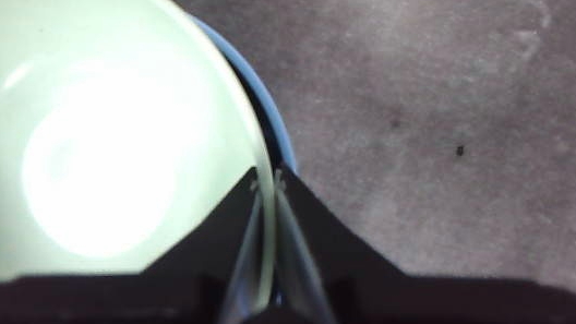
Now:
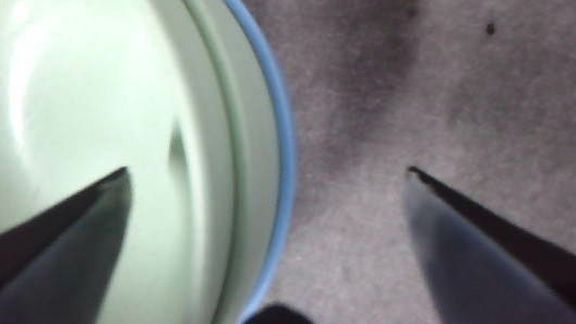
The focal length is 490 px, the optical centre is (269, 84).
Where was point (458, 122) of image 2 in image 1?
[424, 229]
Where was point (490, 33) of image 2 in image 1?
[459, 154]
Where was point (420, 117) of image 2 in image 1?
[391, 218]
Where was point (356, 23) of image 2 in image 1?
[345, 124]
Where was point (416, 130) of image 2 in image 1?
[386, 230]
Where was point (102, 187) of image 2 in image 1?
on the gripper
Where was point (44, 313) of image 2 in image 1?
on the gripper
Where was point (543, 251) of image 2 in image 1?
on the gripper
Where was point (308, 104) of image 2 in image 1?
hidden
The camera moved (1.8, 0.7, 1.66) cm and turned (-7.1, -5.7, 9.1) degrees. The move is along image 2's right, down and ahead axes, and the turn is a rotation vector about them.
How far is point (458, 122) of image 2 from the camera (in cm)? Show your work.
Match in image 1: (424, 229)
Lens distortion: small
With the camera's turn undone = (424, 229) rotated by (7.1, 5.7, -9.1) degrees = (491, 139)
Disparity in x = 491 - 458 = 33 px
Pixels from centre = 491 - 269 = 222 px
Depth = (focal length * move right - pixels from centre * move ahead) / disparity = (490 * 1.8 - 222 * 1.66) / 33 = (882 - 368.52) / 33 = 513.48 / 33 = 15.6 cm
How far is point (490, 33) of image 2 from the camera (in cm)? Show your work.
Match in image 1: (459, 154)
Lens distortion: small
With the camera's turn undone = (459, 154) rotated by (7.1, 5.7, -9.1) degrees = (520, 59)
Disparity in x = 520 - 490 = 30 px
Pixels from centre = 520 - 269 = 251 px
Depth = (focal length * move right - pixels from centre * move ahead) / disparity = (490 * 1.8 - 251 * 1.66) / 30 = (882 - 416.66) / 30 = 465.34 / 30 = 15.5 cm
